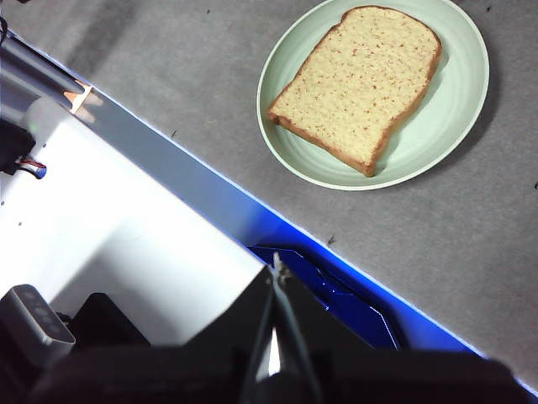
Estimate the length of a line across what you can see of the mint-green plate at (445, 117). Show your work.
True size ≈ 19.6 cm
Edges: (257, 95), (485, 95)
Apparent size = 485 - 257 = 228 px
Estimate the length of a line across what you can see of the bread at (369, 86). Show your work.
True size ≈ 11.2 cm
Edges: (313, 49), (411, 114)
Apparent size = sqrt((411 - 313)^2 + (114 - 49)^2) = 118 px
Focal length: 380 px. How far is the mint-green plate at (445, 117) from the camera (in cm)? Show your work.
Depth = focal length * true size / apparent size = 380 * 19.6 / 228 = 32.7 cm
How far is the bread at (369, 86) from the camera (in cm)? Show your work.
Depth = focal length * true size / apparent size = 380 * 11.2 / 118 = 36.1 cm
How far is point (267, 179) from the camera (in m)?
0.371
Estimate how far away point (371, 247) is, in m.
0.320
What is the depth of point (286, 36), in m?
0.383
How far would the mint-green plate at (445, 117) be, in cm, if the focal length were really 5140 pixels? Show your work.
Depth = focal length * true size / apparent size = 5140 * 19.6 / 228 = 441.9 cm
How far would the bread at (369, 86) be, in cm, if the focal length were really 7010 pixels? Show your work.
Depth = focal length * true size / apparent size = 7010 * 11.2 / 118 = 665.4 cm
